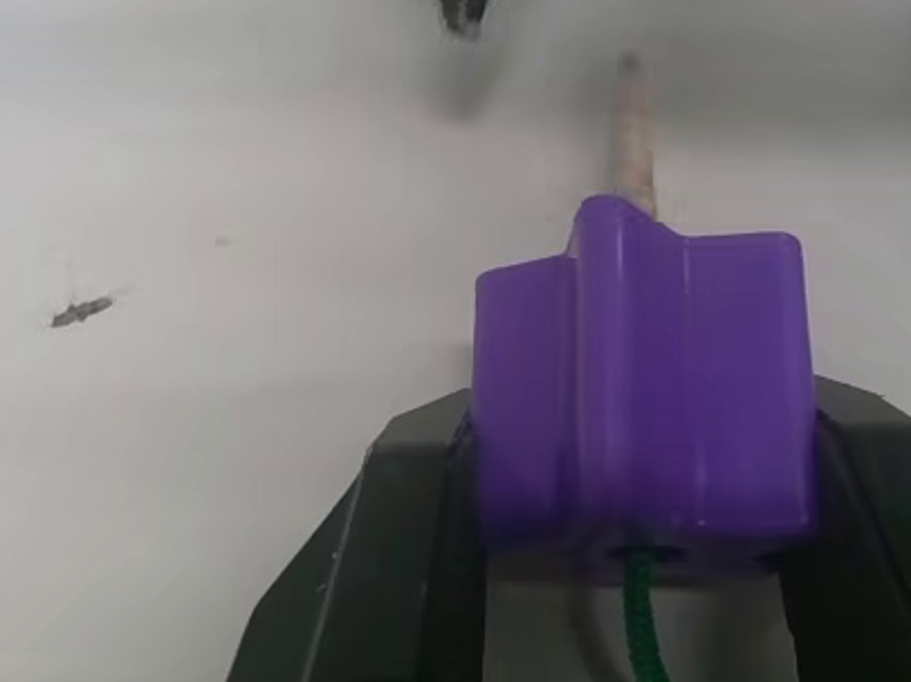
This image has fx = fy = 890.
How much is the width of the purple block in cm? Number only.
3.1

